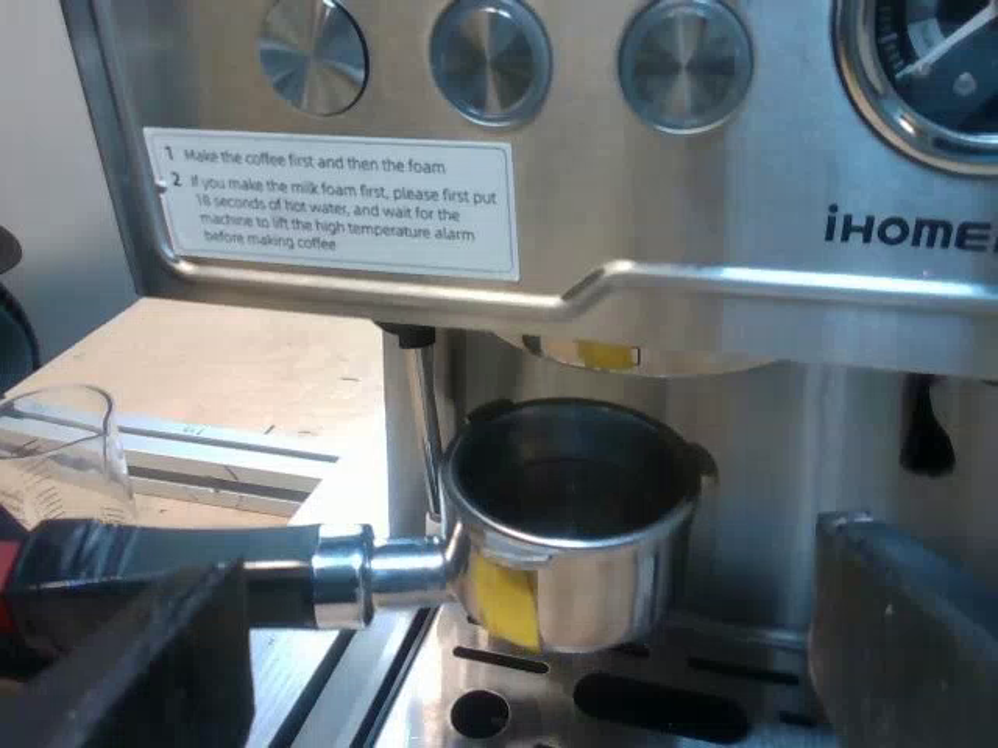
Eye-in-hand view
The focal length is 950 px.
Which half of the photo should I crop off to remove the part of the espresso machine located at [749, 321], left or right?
Right

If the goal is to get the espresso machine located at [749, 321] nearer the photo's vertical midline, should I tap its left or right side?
Right

